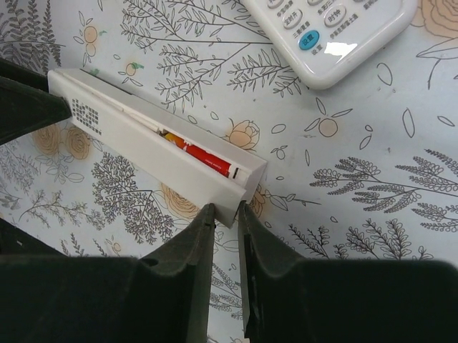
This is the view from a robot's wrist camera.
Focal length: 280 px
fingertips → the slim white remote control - 9.2 centimetres
